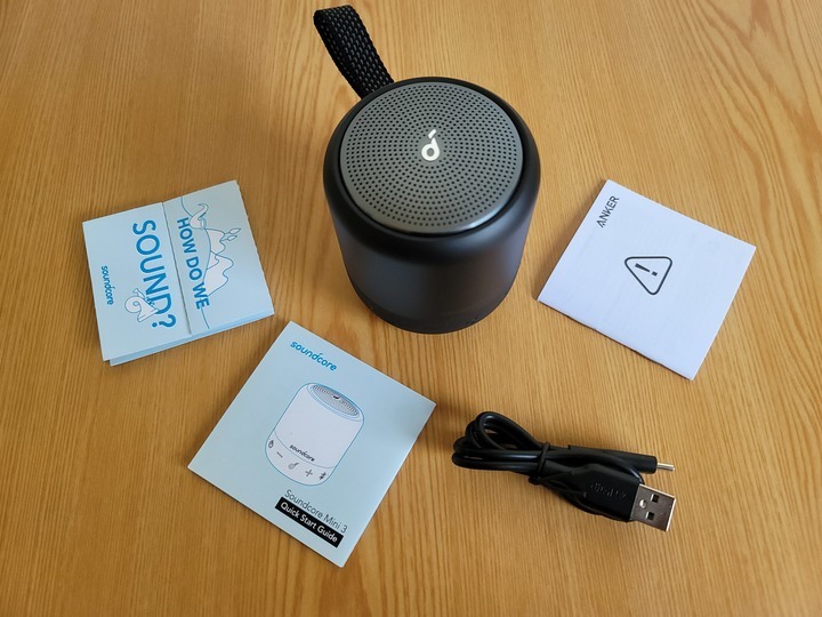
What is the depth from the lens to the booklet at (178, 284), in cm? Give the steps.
Edge pixels: (92, 296), (257, 249)
Real span across the view ≈ 7.8 cm
Span in pixels = √((257 - 92)² + (296 - 249)²) = 172 px
Focal length ≈ 590 px
Distance = focal length × real span / span in pixels = 590 × 7.8 / 172 = 26.8 cm
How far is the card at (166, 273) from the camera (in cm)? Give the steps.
Edge pixels: (92, 296), (257, 249)
Real span across the view ≈ 7.8 cm
Span in pixels = √((257 - 92)² + (296 - 249)²) = 172 px
Distance = focal length × real span / span in pixels = 590 × 7.8 / 172 = 26.8 cm
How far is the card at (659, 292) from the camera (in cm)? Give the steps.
Edge pixels: (571, 238), (726, 316)
Real span across the view ≈ 7.7 cm
Span in pixels = √((726 - 571)² + (316 - 238)²) = 174 px
Distance = focal length × real span / span in pixels = 590 × 7.7 / 174 = 26.1 cm
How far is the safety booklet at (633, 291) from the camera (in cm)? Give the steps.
Edge pixels: (572, 236), (726, 316)
Real span across the view ≈ 7.7 cm
Span in pixels = √((726 - 572)² + (316 - 236)²) = 174 px
Distance = focal length × real span / span in pixels = 590 × 7.7 / 174 = 26.1 cm
